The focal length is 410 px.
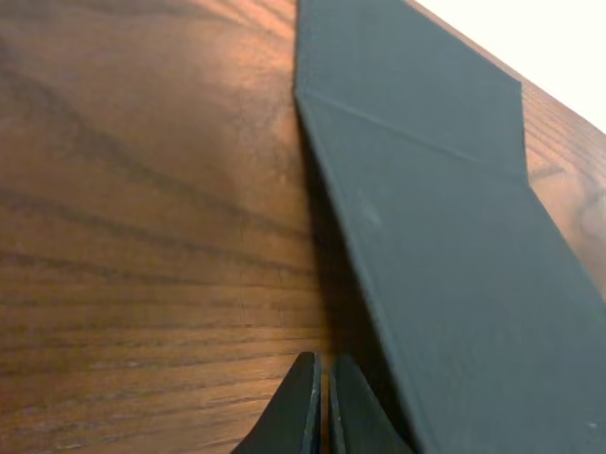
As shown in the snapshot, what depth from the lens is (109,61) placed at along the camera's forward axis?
0.125 m

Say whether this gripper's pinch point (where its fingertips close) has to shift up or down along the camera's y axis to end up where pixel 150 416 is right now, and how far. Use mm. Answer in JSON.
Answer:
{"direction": "down", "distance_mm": 21}

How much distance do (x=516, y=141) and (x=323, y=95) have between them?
182 mm

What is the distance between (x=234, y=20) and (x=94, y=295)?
0.357ft

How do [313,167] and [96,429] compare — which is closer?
[96,429]

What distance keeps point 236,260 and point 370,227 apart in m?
0.053

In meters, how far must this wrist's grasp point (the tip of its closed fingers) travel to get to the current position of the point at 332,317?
0.070

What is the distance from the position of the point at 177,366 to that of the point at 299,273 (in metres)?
0.055

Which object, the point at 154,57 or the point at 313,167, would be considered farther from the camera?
the point at 313,167

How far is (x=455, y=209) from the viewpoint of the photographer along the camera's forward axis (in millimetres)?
201

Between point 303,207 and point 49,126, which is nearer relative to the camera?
point 49,126

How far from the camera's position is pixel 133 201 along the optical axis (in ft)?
0.409

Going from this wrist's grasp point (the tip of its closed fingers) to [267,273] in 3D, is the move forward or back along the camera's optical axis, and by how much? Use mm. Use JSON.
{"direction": "forward", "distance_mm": 54}

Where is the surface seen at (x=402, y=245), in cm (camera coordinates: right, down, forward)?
(4.0, 0.7, 16.3)

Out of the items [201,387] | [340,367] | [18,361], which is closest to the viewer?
[340,367]

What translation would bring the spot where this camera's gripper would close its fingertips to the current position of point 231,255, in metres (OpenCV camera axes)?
(-0.028, -0.024, 0.047)

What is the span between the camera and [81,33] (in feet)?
0.400

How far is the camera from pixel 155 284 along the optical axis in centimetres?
12.5

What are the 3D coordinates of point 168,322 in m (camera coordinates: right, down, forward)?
(-0.041, 0.029, 0.126)

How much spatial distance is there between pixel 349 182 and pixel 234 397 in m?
0.091

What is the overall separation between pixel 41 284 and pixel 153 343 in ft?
0.111

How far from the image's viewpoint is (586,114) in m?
0.387

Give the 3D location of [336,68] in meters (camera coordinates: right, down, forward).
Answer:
(0.015, -0.071, 0.183)

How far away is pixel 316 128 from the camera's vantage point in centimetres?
16.8

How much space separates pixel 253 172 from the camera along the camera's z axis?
0.496 ft

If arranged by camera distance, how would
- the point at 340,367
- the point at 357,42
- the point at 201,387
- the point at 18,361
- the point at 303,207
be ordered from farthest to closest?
the point at 357,42 > the point at 303,207 > the point at 201,387 > the point at 18,361 > the point at 340,367

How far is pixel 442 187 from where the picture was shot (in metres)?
0.205
